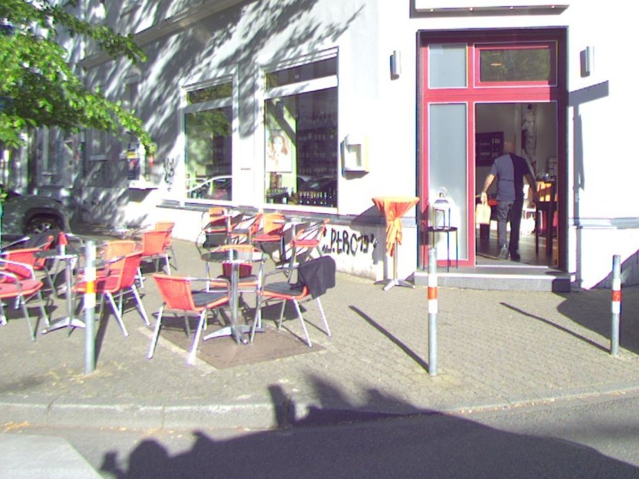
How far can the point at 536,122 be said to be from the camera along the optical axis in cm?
1421

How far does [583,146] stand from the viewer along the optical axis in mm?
8327

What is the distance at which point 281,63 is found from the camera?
11.1m

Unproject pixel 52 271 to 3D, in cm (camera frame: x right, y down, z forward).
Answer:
(-373, 41, 1031)

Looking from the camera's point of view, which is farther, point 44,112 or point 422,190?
point 44,112

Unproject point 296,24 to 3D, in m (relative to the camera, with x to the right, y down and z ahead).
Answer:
(-0.36, -3.25, 10.65)

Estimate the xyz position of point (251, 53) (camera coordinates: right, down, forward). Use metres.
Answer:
(-1.16, -3.11, 11.92)

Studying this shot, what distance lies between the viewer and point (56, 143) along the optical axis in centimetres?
2373

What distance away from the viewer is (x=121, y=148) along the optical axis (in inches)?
708

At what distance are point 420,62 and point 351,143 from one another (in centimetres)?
147

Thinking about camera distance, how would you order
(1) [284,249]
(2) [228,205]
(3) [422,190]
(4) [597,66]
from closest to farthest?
(4) [597,66]
(3) [422,190]
(1) [284,249]
(2) [228,205]

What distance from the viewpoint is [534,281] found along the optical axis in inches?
327

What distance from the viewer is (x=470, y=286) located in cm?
845

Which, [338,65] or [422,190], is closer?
[422,190]

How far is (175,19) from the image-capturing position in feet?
47.3

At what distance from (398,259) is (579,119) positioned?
2913 mm

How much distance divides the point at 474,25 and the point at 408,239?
2.92m

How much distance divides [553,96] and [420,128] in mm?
1796

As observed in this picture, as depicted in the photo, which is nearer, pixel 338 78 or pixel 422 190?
pixel 422 190

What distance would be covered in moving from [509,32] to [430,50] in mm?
1077

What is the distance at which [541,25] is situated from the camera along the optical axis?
855 centimetres

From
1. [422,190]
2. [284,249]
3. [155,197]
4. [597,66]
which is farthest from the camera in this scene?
[155,197]

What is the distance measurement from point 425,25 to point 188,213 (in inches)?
285
